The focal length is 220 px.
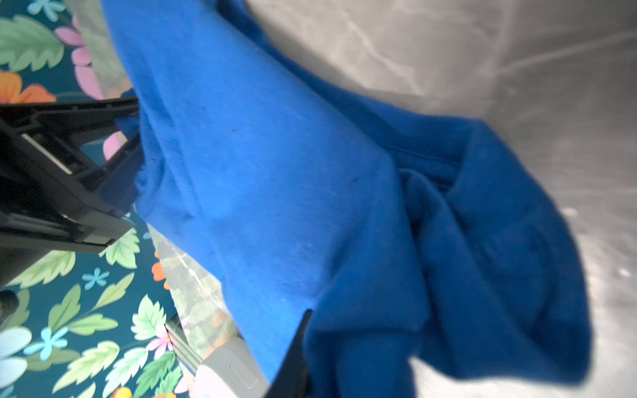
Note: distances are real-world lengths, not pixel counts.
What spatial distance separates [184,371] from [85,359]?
0.16 m

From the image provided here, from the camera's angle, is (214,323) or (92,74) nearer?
(214,323)

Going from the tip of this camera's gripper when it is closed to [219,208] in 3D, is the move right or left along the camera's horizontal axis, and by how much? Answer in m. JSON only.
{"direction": "left", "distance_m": 0.065}

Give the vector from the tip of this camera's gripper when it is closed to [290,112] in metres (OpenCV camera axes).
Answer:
(-0.017, -0.084, 0.003)

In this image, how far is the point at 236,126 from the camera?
11.1 cm

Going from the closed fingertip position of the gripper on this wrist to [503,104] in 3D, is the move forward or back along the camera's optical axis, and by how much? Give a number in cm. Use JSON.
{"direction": "back", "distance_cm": 2.1}

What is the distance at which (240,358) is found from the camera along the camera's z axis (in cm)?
22.0

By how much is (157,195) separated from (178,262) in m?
0.17

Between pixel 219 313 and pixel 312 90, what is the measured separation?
0.26 m

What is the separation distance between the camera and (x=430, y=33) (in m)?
0.08

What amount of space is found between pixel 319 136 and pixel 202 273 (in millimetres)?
235

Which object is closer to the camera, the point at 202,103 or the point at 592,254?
the point at 592,254

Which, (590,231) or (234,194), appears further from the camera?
(234,194)

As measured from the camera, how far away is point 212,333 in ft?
0.96

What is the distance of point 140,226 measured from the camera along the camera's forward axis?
1.228 feet

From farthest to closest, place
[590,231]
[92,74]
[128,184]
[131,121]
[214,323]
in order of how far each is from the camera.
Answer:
[92,74], [214,323], [131,121], [128,184], [590,231]

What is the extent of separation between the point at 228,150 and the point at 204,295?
228 mm

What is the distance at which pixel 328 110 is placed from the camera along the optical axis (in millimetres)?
95

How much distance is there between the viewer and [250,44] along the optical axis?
104 millimetres

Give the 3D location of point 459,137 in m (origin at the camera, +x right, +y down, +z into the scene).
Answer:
(0.046, -0.019, 0.080)

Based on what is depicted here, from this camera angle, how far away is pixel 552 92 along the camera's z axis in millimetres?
67

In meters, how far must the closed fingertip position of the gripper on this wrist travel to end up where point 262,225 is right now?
0.05

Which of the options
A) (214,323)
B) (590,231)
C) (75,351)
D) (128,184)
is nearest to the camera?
(590,231)

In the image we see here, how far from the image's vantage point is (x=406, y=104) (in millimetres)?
89

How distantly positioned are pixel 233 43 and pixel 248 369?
253 millimetres

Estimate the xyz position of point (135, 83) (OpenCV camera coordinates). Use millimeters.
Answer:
(-127, -66, 144)

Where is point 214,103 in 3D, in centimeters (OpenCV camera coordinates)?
(-6.0, -4.3, 11.5)
